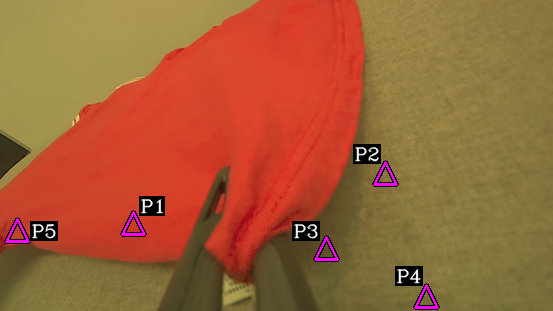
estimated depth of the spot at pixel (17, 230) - 7.6 inches
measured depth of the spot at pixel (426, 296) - 3.8 inches
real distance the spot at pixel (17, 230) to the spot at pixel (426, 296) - 10.1 inches
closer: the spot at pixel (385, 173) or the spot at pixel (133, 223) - The spot at pixel (385, 173)
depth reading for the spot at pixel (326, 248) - 4.7 inches
